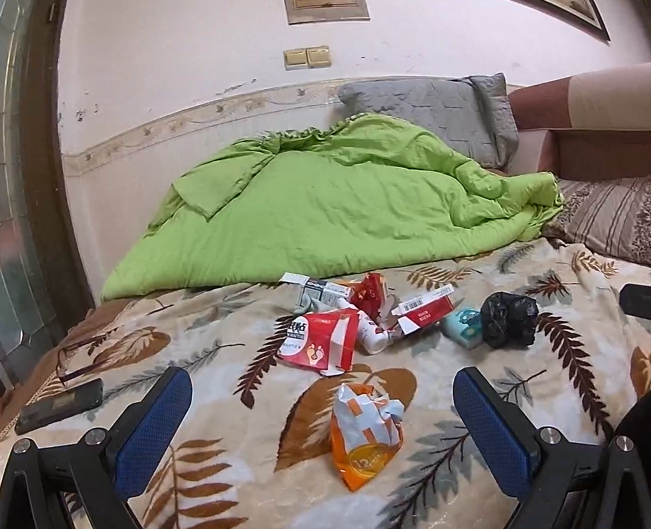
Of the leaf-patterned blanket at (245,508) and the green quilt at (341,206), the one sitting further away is the green quilt.
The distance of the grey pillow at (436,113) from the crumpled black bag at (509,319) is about 0.878m.
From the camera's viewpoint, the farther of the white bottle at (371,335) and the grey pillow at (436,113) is the grey pillow.
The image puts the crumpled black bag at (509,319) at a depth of 0.288m.
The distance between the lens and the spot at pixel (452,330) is 0.359m.
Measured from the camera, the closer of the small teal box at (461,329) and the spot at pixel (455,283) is the small teal box at (461,329).
